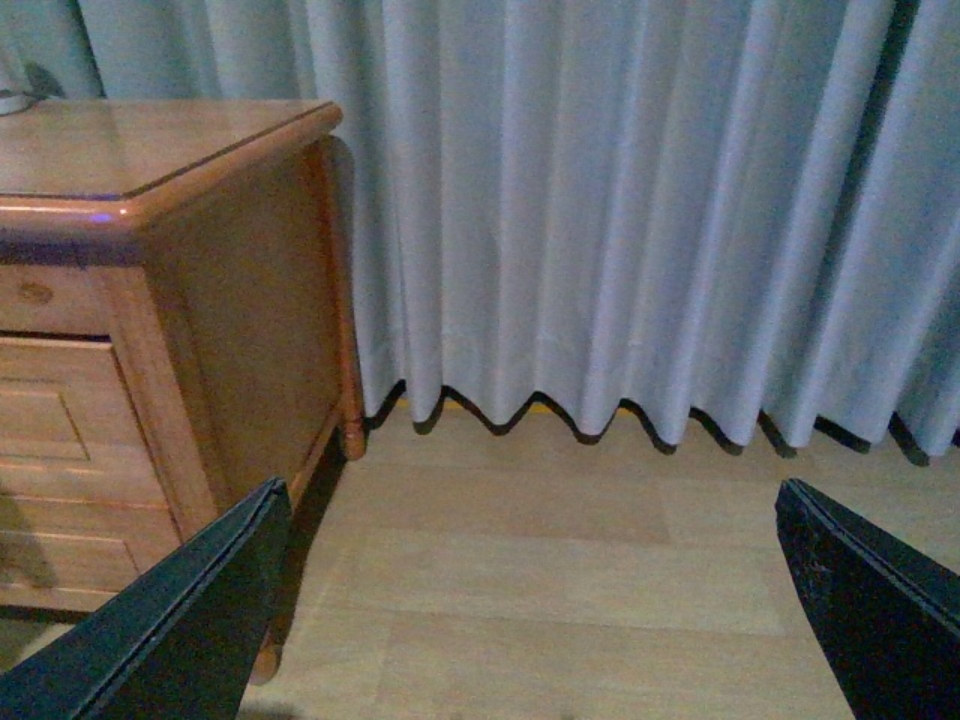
[INFO] depth to the round knob: 0.387 m
